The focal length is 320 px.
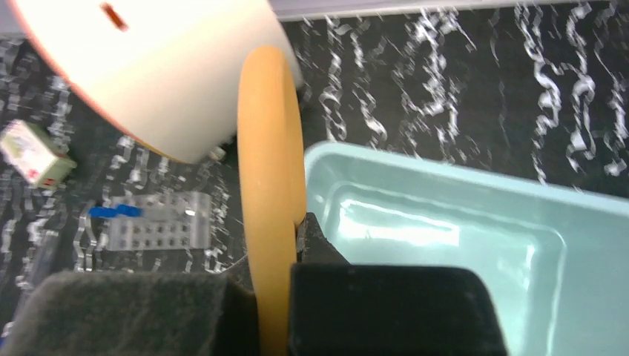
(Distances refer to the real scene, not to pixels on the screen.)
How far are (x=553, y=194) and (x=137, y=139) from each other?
354 millimetres

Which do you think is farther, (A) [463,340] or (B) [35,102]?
(B) [35,102]

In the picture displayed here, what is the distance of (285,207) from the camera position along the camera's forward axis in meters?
0.072

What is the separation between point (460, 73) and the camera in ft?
1.410

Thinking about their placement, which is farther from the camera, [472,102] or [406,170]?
[472,102]

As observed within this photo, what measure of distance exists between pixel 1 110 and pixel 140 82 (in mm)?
513

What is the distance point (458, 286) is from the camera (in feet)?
0.108

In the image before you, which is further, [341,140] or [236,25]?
[341,140]

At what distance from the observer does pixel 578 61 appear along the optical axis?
0.405 m

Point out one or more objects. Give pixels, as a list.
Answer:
- tubing [271,148]

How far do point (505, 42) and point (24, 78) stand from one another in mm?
788

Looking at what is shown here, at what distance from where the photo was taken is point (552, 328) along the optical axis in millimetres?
320

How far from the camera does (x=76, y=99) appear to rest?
0.538 m

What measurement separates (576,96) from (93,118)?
0.704 metres

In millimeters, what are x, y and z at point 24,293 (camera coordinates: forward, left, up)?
(485, 443, -171)

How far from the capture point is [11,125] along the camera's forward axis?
0.553 m

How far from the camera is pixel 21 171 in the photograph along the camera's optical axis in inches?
19.20

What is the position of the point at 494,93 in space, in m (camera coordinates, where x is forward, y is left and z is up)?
(0.416, -0.234, 0.114)
